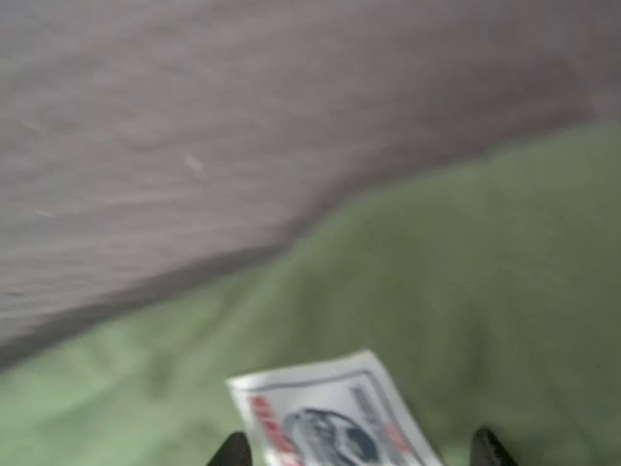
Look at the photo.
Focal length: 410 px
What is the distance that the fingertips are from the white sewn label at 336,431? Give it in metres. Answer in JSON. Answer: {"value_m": 0.010}
